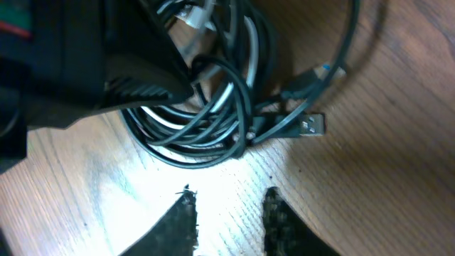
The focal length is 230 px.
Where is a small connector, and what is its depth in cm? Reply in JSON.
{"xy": [311, 121], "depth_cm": 13.5}
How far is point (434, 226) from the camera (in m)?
0.12
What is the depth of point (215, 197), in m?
0.16
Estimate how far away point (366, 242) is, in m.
0.13
